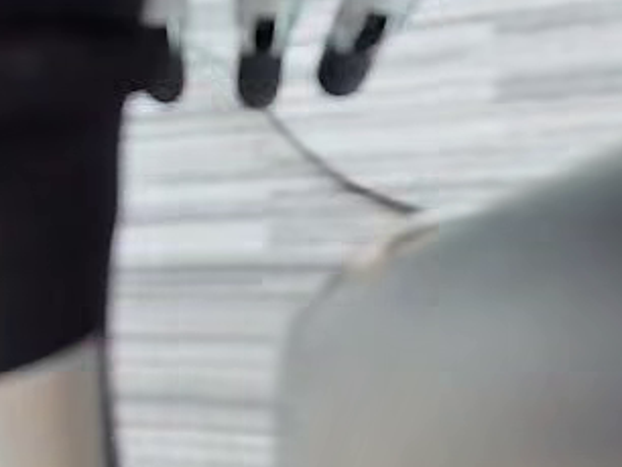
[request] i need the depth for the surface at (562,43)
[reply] 619 millimeters
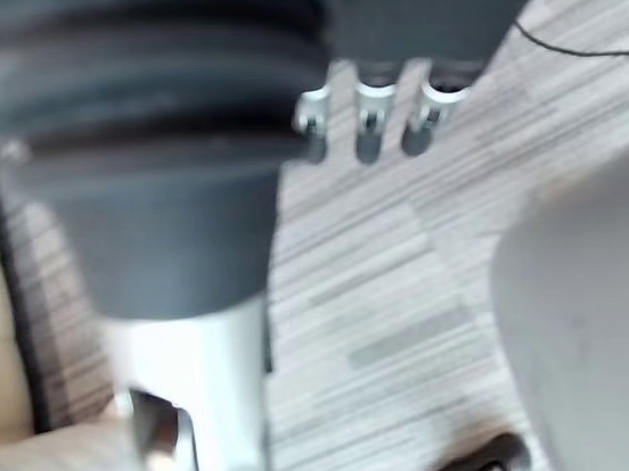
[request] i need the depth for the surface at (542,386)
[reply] 157 millimeters
